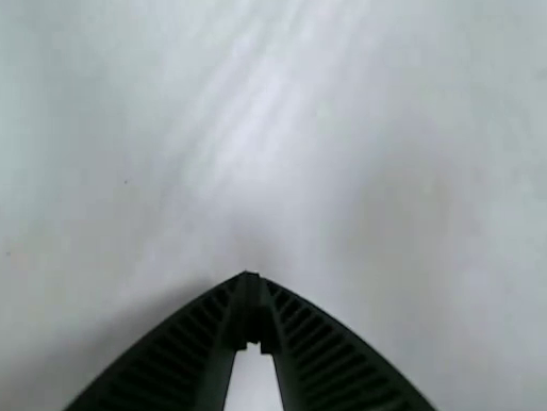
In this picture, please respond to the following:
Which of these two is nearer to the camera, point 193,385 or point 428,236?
point 193,385

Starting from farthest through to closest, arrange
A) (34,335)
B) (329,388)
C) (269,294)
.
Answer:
(34,335)
(269,294)
(329,388)

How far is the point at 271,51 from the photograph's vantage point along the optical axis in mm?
152

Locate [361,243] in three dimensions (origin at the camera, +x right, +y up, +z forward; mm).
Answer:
(26, -11, 142)

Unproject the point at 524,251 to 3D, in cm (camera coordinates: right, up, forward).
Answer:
(7.5, -1.4, 14.2)

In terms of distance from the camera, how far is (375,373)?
9.0 centimetres

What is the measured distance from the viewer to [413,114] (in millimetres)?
148

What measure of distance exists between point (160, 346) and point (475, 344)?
0.298ft

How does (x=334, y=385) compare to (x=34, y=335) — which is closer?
(x=334, y=385)

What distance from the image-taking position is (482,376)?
136 mm

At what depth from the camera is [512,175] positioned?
14.5 cm

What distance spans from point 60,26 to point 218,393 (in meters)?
0.122

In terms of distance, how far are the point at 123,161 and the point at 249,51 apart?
5.1 cm

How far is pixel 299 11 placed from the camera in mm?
154

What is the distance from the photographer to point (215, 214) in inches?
5.63

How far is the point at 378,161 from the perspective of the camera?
14.6 centimetres

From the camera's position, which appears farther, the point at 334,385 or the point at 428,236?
the point at 428,236

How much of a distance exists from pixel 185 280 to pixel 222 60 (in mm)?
69

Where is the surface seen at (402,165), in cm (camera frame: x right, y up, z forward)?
(3.9, 1.2, 14.6)

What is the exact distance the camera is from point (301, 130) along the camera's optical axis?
14.7cm

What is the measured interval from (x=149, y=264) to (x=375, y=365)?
2.97 inches

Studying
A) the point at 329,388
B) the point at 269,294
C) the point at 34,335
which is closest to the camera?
the point at 329,388

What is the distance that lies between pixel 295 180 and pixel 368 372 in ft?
0.223
